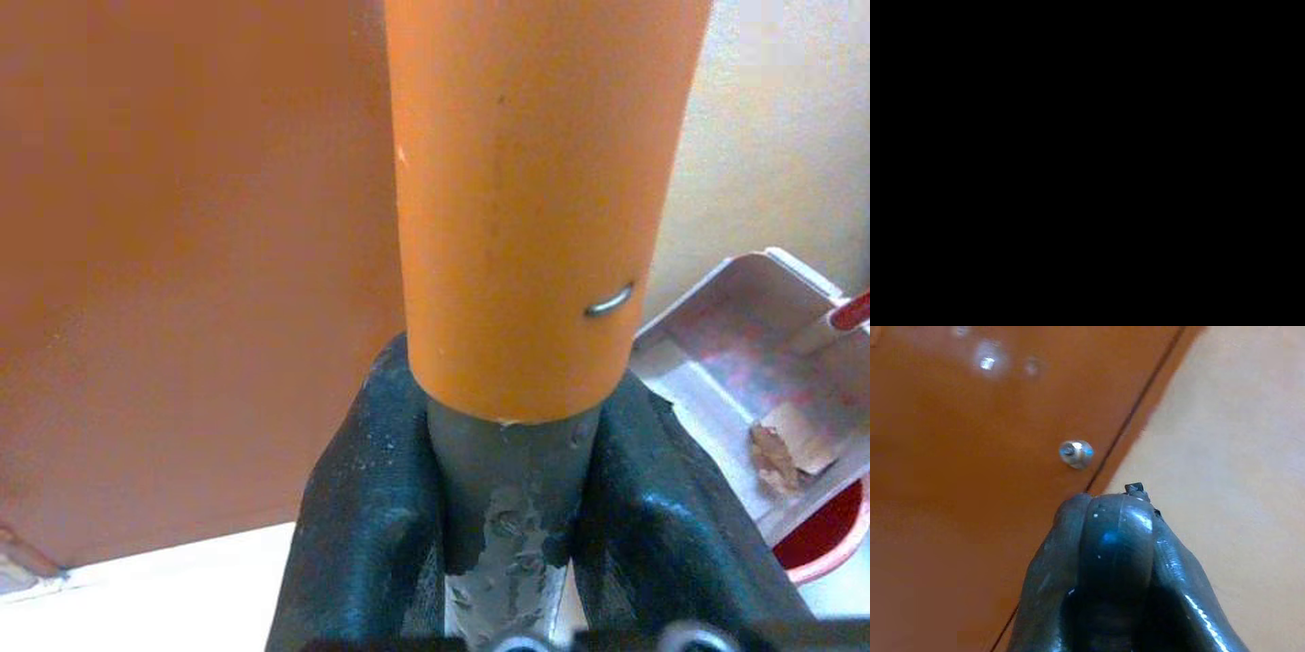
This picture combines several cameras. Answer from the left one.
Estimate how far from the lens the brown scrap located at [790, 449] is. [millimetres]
It's 597 mm away.
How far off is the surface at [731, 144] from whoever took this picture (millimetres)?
Depth: 627 mm.
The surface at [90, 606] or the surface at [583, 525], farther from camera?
That would be the surface at [90, 606].
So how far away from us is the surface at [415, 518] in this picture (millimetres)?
It's about 61 mm away.
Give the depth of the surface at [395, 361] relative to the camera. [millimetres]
Somewhere near 75 mm.
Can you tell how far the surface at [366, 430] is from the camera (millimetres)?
67 mm or so.
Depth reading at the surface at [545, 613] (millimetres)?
Close to 84 mm.
